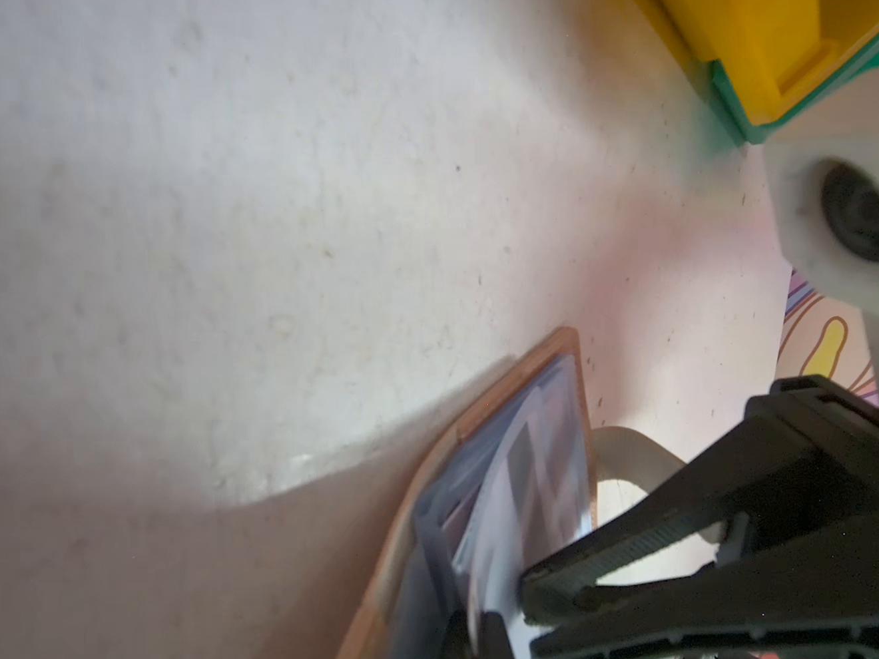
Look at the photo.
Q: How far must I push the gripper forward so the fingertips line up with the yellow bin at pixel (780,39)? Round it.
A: About 10 centimeters
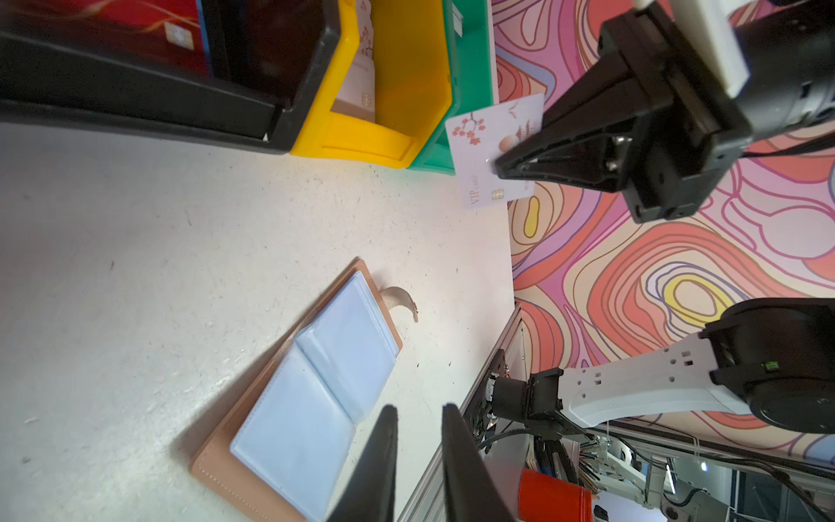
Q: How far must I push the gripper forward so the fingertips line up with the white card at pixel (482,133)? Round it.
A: About 14 centimeters
